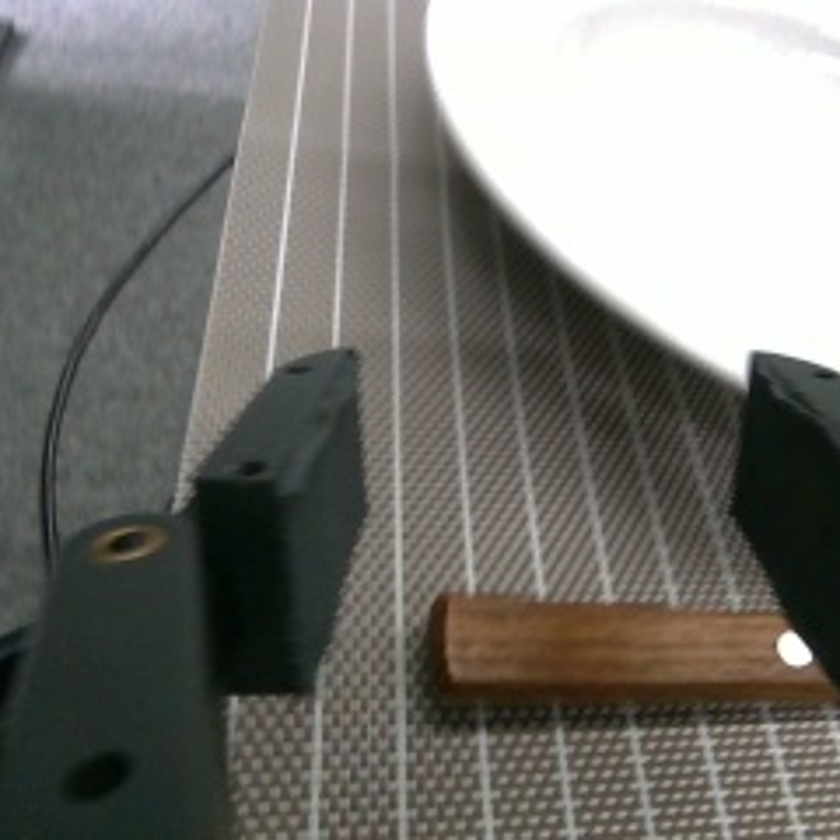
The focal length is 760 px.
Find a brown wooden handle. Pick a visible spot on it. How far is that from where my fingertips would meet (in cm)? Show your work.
Where the fingertips would meet: pixel (571, 433), depth ≈ 11.2 cm
Brown wooden handle: pixel (526, 652), depth ≈ 11.8 cm
Forward = object depth - fingertip depth = 11.8 - 11.2 = 0.6 cm
Right of the fingertips ≈ -0.6 cm
Down from the fingertips ≈ 3.4 cm
Straight-line distance = sqrt(forward^2 + right^2 + down^2) = sqrt(0.6^2 + (-0.6)^2 + 3.4^2) = 3.5 cm
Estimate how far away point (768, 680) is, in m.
0.13
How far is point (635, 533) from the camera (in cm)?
14.9
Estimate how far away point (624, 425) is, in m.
0.16
